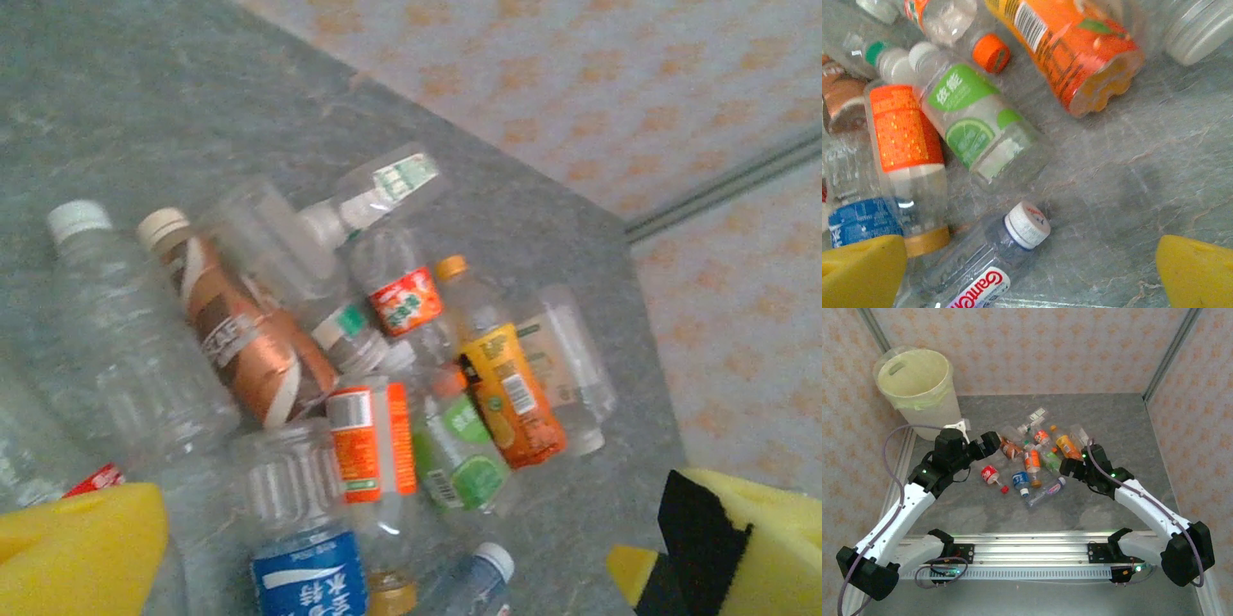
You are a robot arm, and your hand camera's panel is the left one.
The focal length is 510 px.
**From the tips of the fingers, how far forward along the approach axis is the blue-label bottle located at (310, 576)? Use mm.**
114 mm

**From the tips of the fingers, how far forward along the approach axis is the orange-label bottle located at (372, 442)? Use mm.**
194 mm

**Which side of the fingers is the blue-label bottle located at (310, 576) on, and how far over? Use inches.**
2.2 in to the left

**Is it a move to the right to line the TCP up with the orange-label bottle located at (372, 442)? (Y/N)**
N

